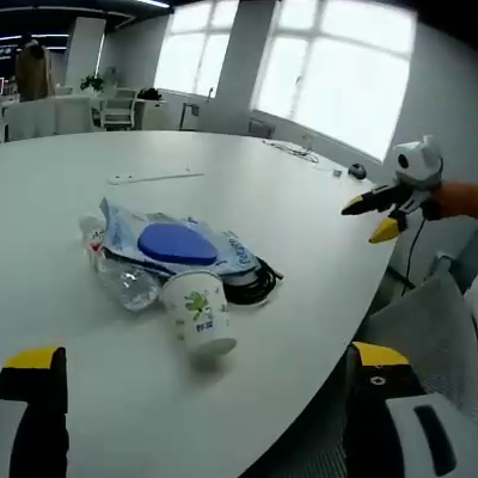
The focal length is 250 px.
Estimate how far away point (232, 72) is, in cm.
281.0
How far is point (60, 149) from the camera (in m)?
0.72
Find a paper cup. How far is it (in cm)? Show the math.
Location: (192, 294)
Endpoints: (169, 323), (227, 307)
Size in pixels = sqrt((227 - 169)**2 + (323 - 307)**2) = 60 px
Actual size ~ 6.2 cm
Distance from the camera = focal length * actual size / size in pixels = 250 * 6.2 / 60 = 25.8 cm
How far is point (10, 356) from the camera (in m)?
0.18
